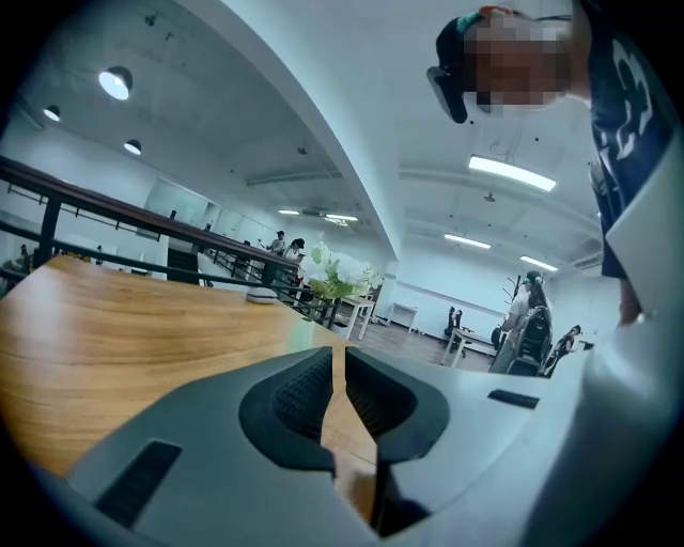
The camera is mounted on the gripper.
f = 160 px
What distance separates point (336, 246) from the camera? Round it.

Point (336, 246) sits about 5.69 m away.

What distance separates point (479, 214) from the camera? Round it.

Point (479, 214) sits about 3.00 m away.

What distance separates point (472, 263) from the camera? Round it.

Point (472, 263) sits about 4.17 m away.

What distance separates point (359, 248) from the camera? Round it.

Point (359, 248) sits about 5.43 m away.

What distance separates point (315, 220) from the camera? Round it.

Point (315, 220) sits about 5.77 m away.

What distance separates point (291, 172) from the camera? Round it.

Point (291, 172) sits about 3.74 m away.

